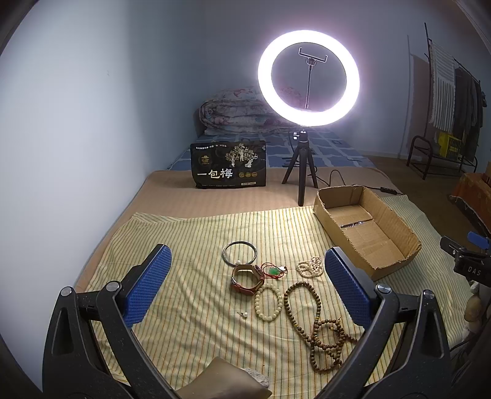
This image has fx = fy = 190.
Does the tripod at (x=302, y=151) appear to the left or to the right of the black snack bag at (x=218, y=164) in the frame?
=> right
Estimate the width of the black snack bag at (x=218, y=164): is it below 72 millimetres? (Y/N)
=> N.
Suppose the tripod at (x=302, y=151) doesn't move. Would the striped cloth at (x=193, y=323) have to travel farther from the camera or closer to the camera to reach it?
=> farther
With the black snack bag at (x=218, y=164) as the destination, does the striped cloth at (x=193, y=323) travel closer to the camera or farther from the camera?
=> farther
